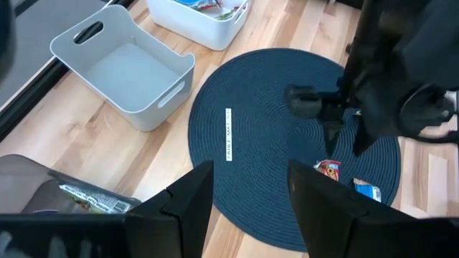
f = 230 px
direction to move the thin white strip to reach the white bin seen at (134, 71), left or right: left
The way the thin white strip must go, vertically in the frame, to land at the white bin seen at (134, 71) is up.
